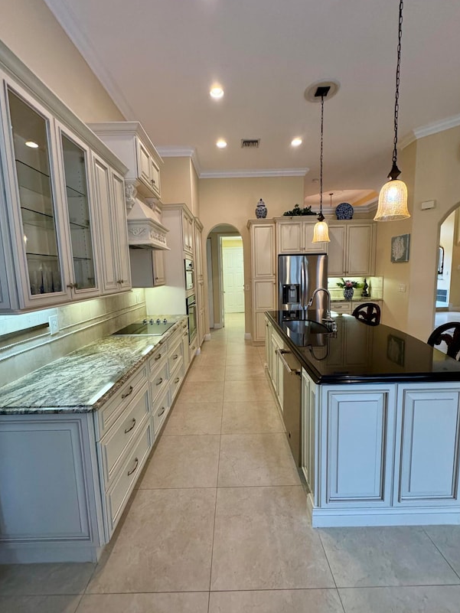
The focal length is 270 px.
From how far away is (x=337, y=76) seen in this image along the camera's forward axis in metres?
2.74

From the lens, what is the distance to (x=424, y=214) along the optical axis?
156 inches

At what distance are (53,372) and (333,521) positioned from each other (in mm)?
1870

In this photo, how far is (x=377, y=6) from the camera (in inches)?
78.4

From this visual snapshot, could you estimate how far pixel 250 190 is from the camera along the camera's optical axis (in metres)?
5.37

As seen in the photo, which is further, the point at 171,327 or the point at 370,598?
the point at 171,327

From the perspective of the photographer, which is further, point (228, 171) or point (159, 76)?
point (228, 171)

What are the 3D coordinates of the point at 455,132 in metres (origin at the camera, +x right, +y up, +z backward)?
(3.10, 2.40, -3.62)

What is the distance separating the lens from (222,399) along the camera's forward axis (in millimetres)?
3120

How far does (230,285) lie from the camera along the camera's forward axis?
9.22 meters

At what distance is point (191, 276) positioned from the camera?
4.23 meters

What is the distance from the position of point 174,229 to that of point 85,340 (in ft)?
6.74

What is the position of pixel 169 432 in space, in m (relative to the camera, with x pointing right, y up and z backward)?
(-0.57, -1.17, -2.53)

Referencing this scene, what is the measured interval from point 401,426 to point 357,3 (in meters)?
2.97

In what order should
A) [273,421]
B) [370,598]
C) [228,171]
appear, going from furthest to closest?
[228,171], [273,421], [370,598]

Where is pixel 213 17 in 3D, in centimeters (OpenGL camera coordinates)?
(-13, 226, -207)

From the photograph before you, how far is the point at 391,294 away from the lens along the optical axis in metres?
4.79

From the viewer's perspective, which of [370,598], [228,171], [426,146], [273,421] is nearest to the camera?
[370,598]

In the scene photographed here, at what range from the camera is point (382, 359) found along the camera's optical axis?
1600 millimetres

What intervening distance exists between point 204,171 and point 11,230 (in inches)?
185

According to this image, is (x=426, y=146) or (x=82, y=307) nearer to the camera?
(x=82, y=307)

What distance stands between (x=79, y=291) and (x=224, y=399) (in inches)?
81.5

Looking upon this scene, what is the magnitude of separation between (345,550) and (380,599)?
0.75ft
